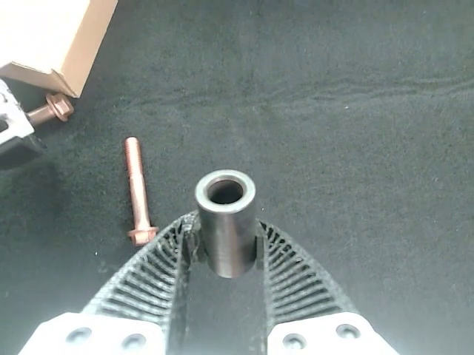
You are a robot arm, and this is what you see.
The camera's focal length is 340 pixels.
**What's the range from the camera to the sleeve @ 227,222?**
About 105 millimetres

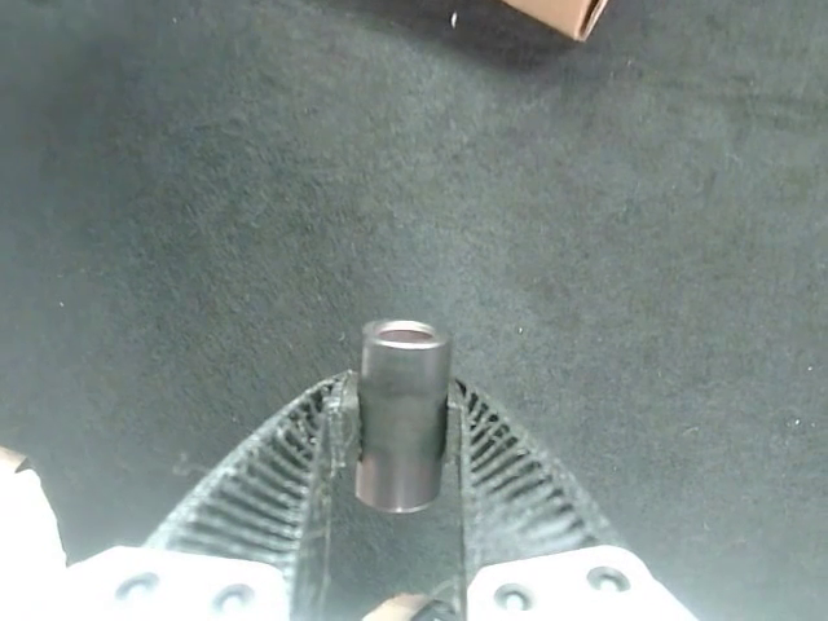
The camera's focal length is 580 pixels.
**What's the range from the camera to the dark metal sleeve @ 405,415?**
About 121 millimetres

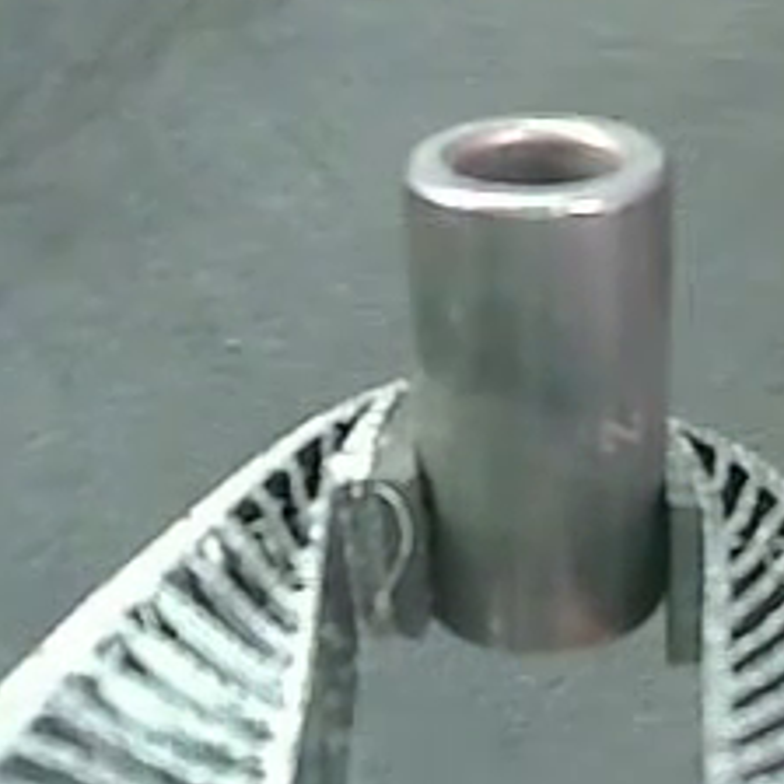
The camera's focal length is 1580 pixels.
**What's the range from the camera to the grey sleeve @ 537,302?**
About 112 millimetres

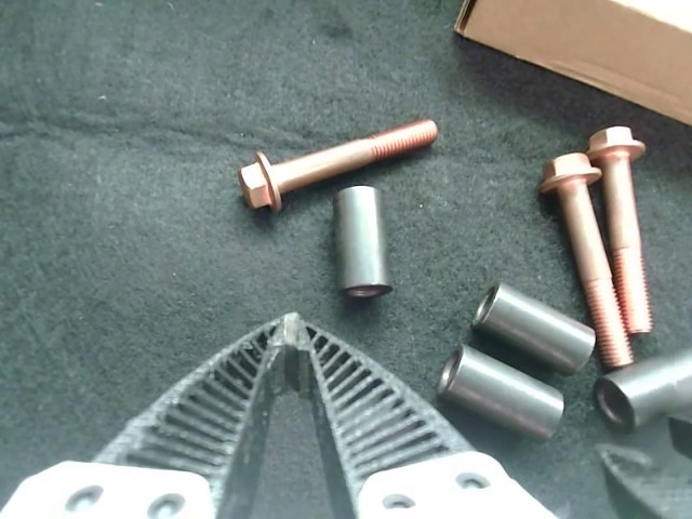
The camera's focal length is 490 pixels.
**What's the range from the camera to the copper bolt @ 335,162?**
About 162 millimetres

